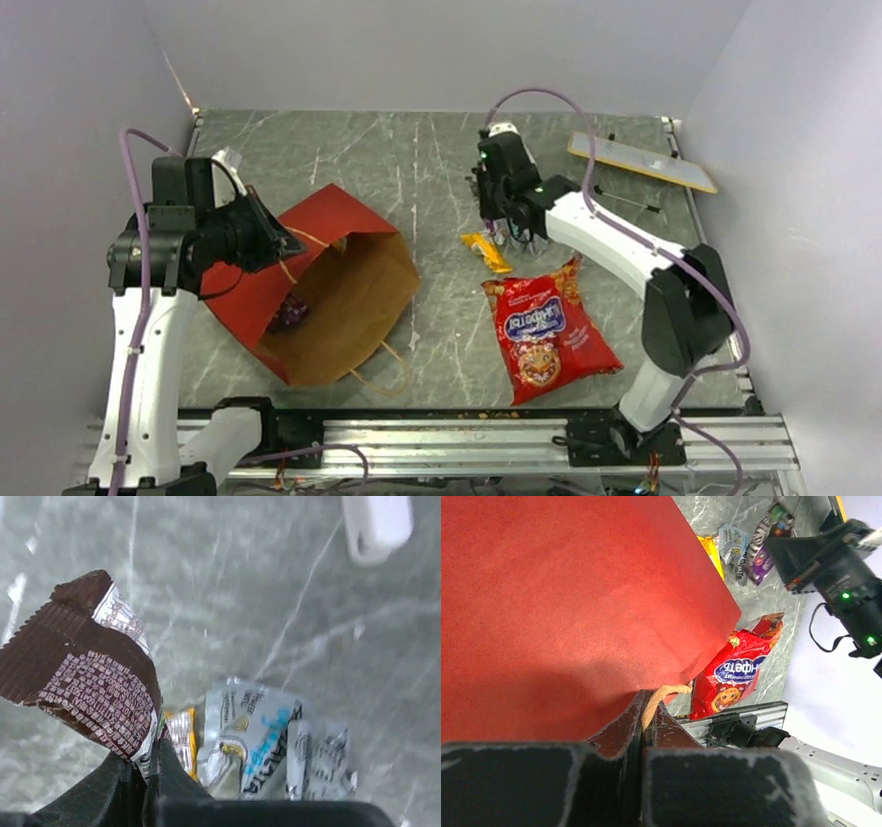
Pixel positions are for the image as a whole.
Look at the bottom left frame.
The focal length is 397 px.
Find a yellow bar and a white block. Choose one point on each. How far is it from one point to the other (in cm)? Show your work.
Yellow bar: at (181, 736), depth: about 28.1 cm
White block: at (378, 503), depth: about 26.3 cm
Offset in the image plane: about 20.4 cm
Depth offset = 28.1 - 26.3 = 1.8 cm
Straight-line distance = sqrt(offset in the image plane^2 + depth offset^2) = sqrt(20.4^2 + 1.8^2) = 20.5 cm
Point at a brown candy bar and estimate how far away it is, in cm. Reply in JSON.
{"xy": [86, 680], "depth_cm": 11.3}
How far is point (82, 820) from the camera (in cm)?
7.3
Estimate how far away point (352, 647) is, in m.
0.30
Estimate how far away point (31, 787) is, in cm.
29.8
